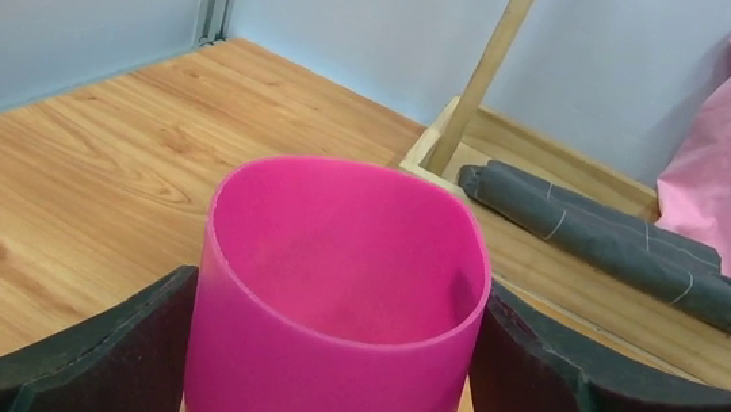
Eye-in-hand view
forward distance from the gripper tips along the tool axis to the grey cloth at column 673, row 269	12.9 cm
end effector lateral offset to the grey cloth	Right 23.6 cm
